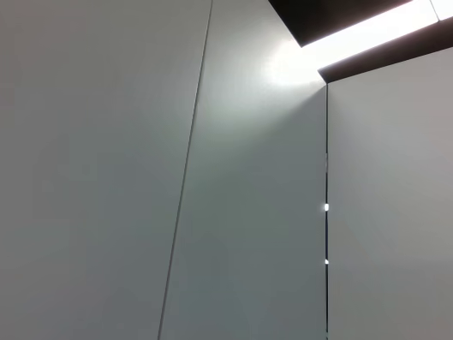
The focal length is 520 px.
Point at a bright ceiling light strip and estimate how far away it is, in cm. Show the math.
Location: (415, 14)
Edges: (364, 20), (374, 46)
Apparent size = √((374 - 364)² + (46 - 20)²) = 28 px
Actual size ≈ 11.1 cm
Distance = focal length × actual size / apparent size = 520 × 11.1 / 28 = 206.1 cm
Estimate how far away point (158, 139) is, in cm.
54.9
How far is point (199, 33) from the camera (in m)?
0.641
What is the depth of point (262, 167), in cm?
75.9
